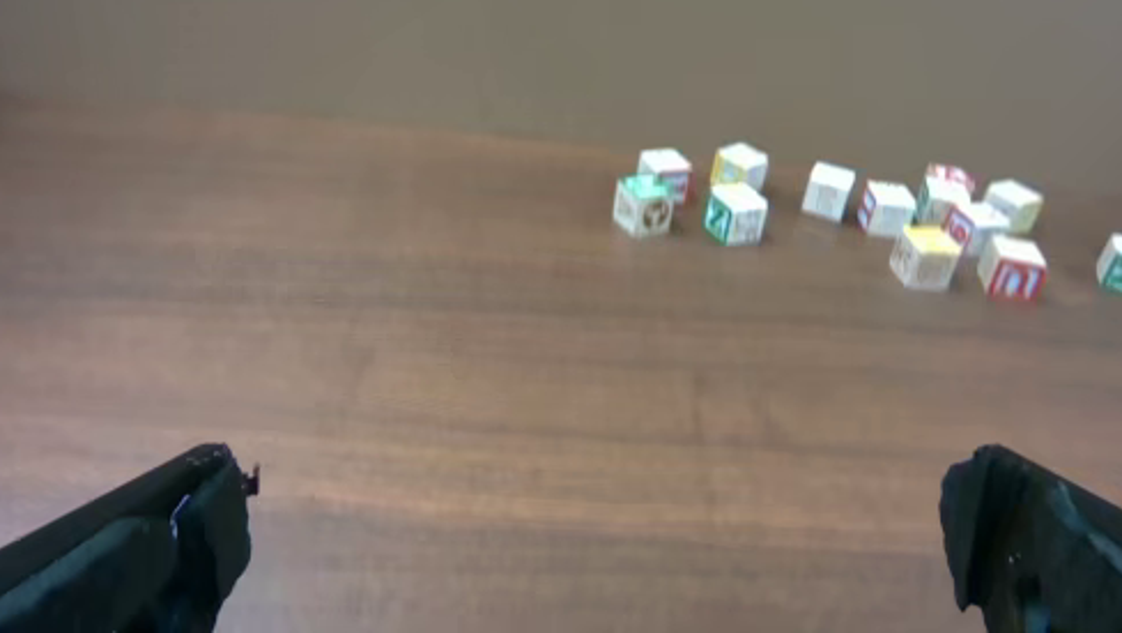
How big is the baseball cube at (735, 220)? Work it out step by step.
Real size ≈ 4.1 cm
Opposite edges: (735, 185), (735, 245)
Size in the image = 245 − 185 = 60 px
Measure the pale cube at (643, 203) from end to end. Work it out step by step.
Real size ≈ 4.0 cm
Opposite edges: (643, 176), (643, 235)
Size in the image = 235 − 176 = 59 px
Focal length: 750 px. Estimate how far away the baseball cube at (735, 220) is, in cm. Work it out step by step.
Depth = focal length × real size ÷ size in the image = 750 × 4.1 ÷ 60 = 51.2 cm
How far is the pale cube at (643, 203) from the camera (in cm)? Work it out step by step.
Depth = focal length × real size ÷ size in the image = 750 × 4.0 ÷ 59 = 50.8 cm
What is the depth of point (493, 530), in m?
0.291
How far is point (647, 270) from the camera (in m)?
0.469
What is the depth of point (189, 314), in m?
0.379
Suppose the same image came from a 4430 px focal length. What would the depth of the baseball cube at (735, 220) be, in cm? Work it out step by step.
Depth = focal length × real size ÷ size in the image = 4430 × 4.1 ÷ 60 = 302.7 cm
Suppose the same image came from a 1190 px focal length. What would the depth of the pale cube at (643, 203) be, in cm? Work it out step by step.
Depth = focal length × real size ÷ size in the image = 1190 × 4.0 ÷ 59 = 80.7 cm
